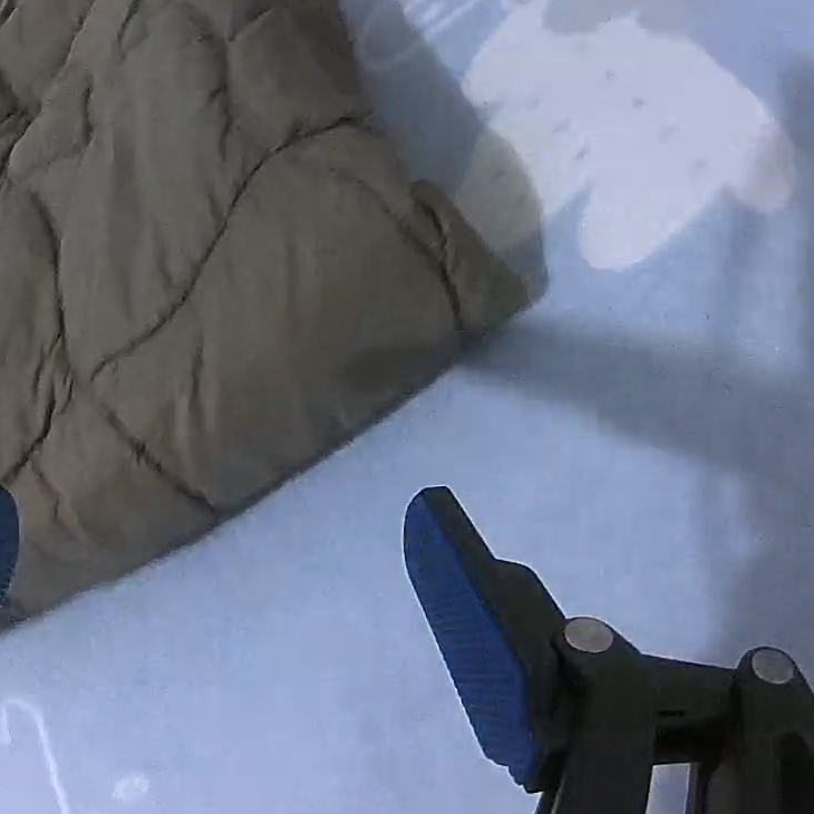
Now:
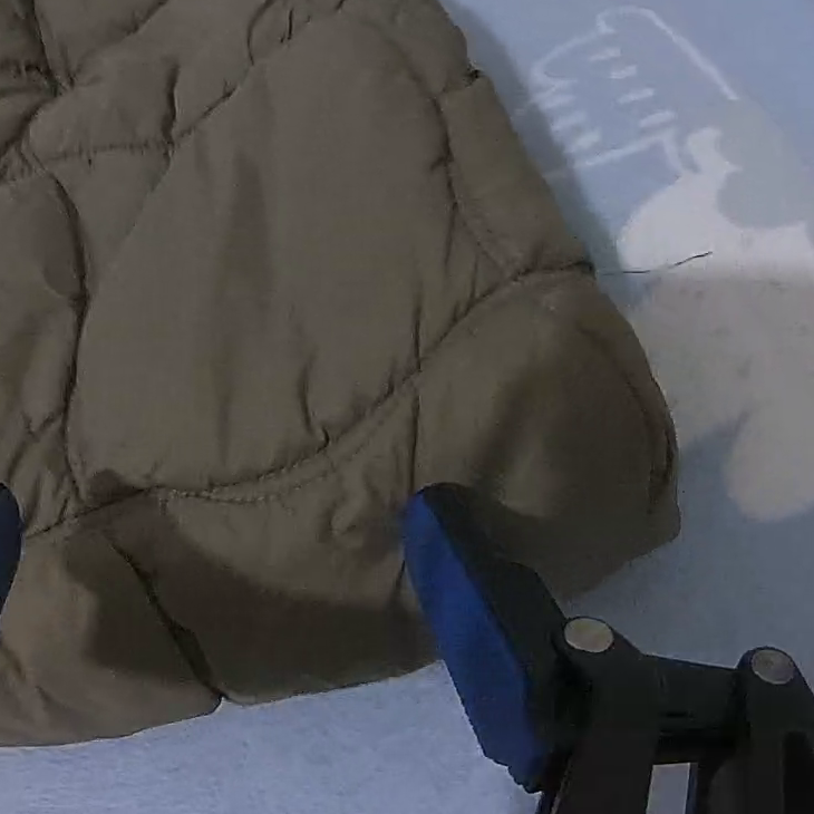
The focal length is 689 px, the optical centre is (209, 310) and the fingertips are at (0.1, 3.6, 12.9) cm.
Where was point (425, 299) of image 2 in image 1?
[214, 186]
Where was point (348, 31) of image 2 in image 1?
[169, 18]
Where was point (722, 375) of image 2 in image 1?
[563, 161]
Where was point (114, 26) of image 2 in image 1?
[52, 61]
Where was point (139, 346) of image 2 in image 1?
[87, 273]
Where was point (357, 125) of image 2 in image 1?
[177, 85]
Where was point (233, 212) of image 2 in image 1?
[115, 171]
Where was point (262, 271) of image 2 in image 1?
[136, 204]
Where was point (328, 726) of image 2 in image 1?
[301, 521]
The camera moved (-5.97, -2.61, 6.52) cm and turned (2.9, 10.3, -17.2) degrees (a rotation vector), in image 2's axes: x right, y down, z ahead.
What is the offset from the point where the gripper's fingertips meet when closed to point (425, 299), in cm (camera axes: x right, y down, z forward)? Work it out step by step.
Match in image 1: (214, 186)
Lens distortion: small
Without the rotation = (214, 186) rotated by (-2.9, -10.3, 17.2) degrees = (123, 209)
Disparity in x = 123 - 425 = -302 px
Pixels from centre = 123 - 209 = -86 px
Depth = (focal length · move right - pixels from centre · move ahead) / disparity = (689 · (-5.97) - (-86) · 6.52) / (-302) = (-4113.33 - (-560.72)) / (-302) = -3552.61 / (-302) = 11.8 cm
Right of the camera = (x - centre x) · depth / focal length = (425 - 209) · 11.8 / 689 = 3.7 cm
Down from the camera = (y - centre y) · depth / focal length = (299 - 310) · 11.8 / 689 = -0.2 cm
From the fingertips = (right, down, depth) - fingertips = (3.7, -0.2, 11.8) - (0.1, 3.6, 12.9) = (3.6, -3.8, -1.1) cm
Is that point where the fingertips would close? no
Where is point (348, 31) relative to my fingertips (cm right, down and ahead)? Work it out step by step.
Match in image 1: (169, 18)
Lens distortion: noticeable, but triangulation still works here
Without the rotation = (169, 18) rotated by (-2.9, -10.3, 17.2) degrees = (130, 37)
Disparity in x = 130 - 348 = -218 px
Pixels from centre = 130 - 209 = -79 px
Depth = (focal length · move right - pixels from centre · move ahead) / disparity = (689 · (-5.97) - (-79) · 6.52) / (-218) = (-4113.33 - (-515.08)) / (-218) = -3598.25 / (-218) = 16.5 cm
Right of the camera ≈ 3.6 cm
Down from the camera ≈ -7.2 cm
From the fingertips = (right, down, depth) - fingertips = (3.6, -7.2, 16.5) - (0.1, 3.6, 12.9) = (3.5, -10.8, 3.6) cm
Is that point where the fingertips would close? no
